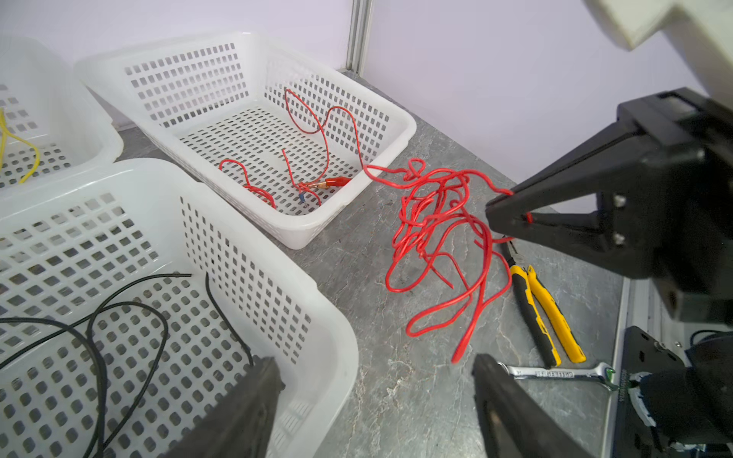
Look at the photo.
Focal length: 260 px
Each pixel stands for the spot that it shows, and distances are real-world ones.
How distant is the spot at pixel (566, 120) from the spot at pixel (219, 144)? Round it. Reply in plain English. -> They're about 61 centimetres apart.
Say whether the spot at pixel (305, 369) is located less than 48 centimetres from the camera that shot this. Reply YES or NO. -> YES
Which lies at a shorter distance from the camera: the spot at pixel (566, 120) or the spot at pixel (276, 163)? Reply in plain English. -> That's the spot at pixel (276, 163).
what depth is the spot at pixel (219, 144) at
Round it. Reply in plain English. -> 40 centimetres or so.
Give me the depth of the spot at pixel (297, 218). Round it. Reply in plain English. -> 23 centimetres from the camera.
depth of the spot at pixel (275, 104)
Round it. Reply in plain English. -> 48 centimetres or so.
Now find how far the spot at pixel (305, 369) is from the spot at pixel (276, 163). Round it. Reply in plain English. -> They're about 29 centimetres apart.
